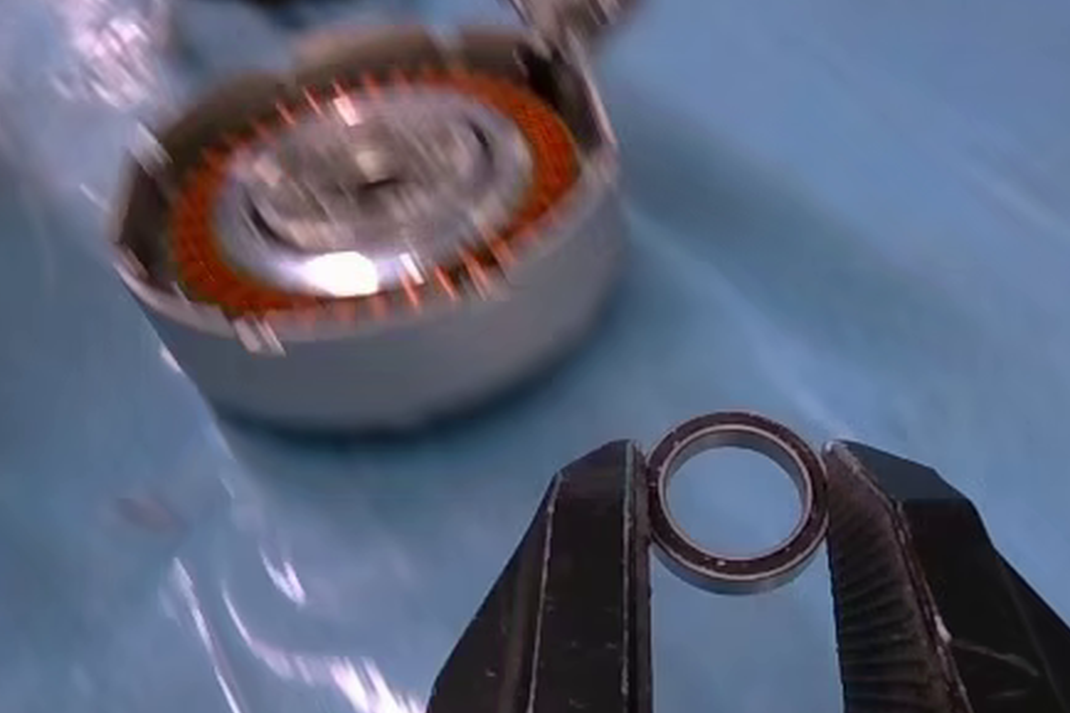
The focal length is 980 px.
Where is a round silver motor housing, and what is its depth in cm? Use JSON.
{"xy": [282, 368], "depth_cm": 15.6}
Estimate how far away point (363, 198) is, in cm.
17.6
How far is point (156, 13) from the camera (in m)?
0.302
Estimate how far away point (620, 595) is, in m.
0.072
